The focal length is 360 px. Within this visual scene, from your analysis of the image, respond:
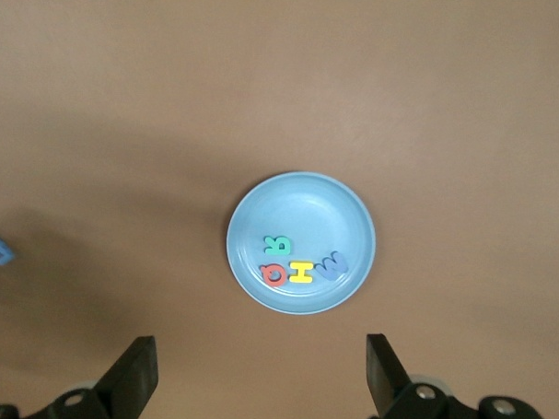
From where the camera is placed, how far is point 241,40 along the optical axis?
0.447m

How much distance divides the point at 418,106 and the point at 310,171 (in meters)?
0.163

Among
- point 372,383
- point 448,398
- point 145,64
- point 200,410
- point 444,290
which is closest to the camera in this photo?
point 448,398

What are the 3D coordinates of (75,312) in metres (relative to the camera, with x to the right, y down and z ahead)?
(-0.300, 0.152, 0.525)

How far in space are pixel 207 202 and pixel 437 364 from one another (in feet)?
1.370

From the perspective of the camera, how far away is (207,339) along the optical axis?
52.9cm

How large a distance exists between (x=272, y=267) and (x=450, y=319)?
10.80 inches

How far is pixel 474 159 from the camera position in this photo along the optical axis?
0.471 meters

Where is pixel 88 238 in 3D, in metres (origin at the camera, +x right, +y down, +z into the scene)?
(-0.268, 0.041, 0.502)

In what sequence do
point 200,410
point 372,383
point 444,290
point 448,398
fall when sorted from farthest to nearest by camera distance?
1. point 200,410
2. point 444,290
3. point 372,383
4. point 448,398

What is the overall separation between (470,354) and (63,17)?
2.379ft

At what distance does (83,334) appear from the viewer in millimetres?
532

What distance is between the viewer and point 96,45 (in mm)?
452

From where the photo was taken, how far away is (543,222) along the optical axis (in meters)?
0.485

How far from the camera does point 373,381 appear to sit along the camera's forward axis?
0.137 meters

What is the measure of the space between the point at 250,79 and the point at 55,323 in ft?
1.488

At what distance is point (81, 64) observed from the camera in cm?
45.7

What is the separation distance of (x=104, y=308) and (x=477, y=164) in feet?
1.851

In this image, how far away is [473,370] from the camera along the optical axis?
0.531 m

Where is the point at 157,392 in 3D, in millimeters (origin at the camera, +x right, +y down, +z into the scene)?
(-189, 283, 549)

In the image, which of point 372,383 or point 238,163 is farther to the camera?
point 238,163

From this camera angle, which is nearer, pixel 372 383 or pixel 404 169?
pixel 372 383
